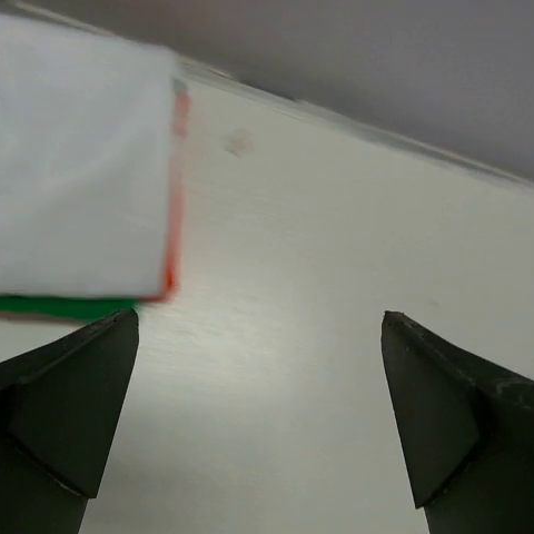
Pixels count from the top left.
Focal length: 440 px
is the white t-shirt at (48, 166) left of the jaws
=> yes
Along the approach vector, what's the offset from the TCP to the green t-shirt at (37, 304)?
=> around 0.105m
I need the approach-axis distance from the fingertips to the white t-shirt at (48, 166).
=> around 0.187m
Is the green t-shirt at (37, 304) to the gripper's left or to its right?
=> left
